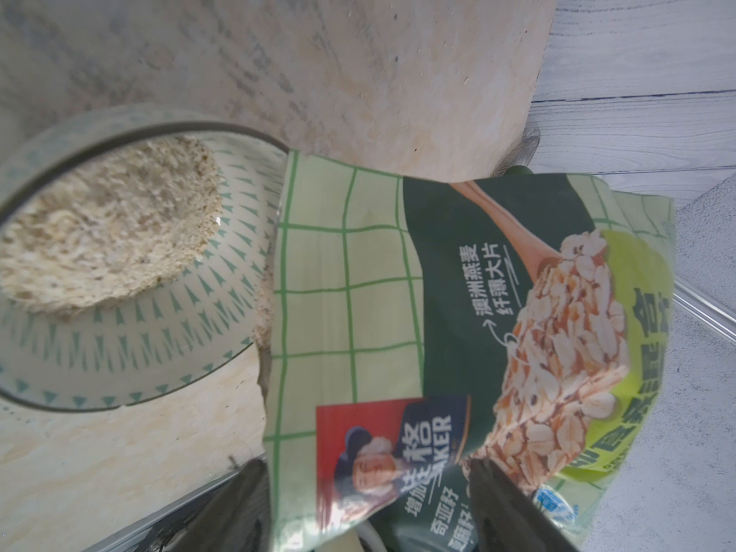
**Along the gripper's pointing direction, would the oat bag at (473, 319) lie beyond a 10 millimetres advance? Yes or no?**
Yes

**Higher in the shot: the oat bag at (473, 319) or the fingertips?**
The oat bag at (473, 319)

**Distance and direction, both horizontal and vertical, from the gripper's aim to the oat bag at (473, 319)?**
Right 36 millimetres, then up 35 millimetres

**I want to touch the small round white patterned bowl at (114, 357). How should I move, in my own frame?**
Left 109 millimetres, then up 2 millimetres, then forward 47 millimetres

